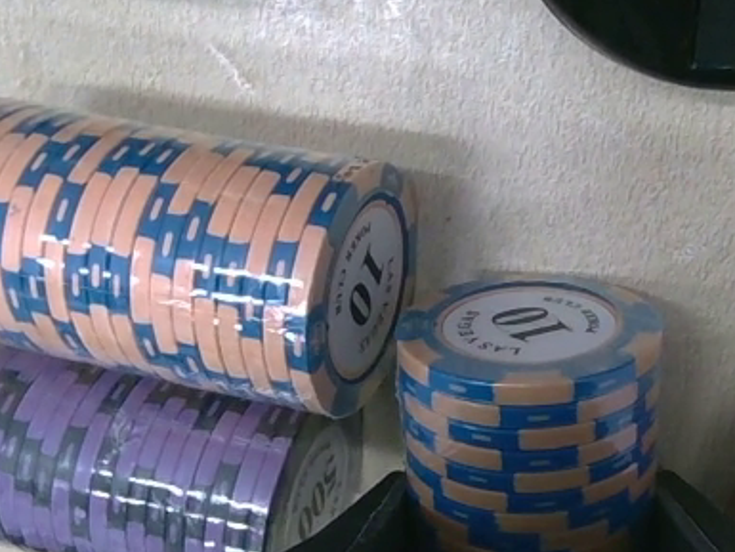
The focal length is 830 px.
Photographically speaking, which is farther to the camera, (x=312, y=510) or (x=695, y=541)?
(x=312, y=510)

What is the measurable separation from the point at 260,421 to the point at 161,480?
17mm

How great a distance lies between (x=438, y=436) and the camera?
112 mm

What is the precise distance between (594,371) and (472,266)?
0.142ft

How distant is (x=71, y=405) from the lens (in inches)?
5.77

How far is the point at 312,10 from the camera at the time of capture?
0.141m

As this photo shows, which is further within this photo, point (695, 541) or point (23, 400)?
point (23, 400)

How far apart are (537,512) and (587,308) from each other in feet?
0.106

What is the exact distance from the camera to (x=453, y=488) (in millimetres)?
112

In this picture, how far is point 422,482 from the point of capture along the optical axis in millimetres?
117

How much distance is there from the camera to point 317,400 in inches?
4.73

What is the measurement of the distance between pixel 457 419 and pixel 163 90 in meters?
0.085

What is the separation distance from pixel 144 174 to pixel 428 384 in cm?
5.1

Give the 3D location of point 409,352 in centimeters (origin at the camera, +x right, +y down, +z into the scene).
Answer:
(0.6, 1.0, 11.4)

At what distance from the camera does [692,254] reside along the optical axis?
12.8 cm

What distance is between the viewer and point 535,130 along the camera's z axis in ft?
0.434

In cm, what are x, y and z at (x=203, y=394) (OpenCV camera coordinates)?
(-2.5, 1.9, 14.1)

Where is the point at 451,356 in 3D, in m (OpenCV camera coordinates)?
(0.012, 0.011, 0.112)

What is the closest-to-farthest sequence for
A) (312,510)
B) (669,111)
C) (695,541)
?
(695,541) → (669,111) → (312,510)

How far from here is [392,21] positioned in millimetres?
136

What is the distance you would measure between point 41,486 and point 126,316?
0.038 metres

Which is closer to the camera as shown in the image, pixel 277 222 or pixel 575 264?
pixel 277 222

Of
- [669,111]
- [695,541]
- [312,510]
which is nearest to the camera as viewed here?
[695,541]
